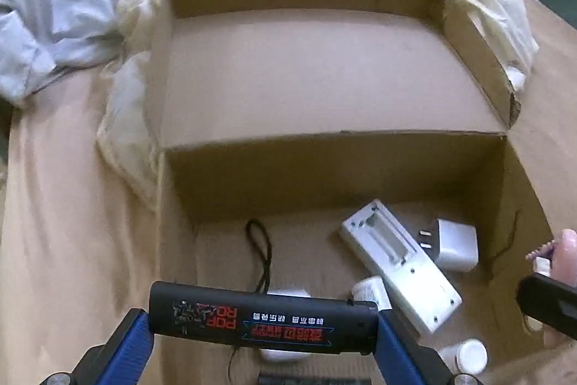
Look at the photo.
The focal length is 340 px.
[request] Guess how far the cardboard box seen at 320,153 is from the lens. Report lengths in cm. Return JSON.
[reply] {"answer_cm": 23.7}
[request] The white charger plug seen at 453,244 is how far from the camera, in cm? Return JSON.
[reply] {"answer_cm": 26.6}
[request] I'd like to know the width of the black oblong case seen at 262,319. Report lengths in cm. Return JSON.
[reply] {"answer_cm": 1.9}
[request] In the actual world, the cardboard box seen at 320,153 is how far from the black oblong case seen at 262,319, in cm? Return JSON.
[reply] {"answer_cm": 15.8}
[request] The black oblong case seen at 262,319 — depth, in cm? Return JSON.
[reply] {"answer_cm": 10.8}
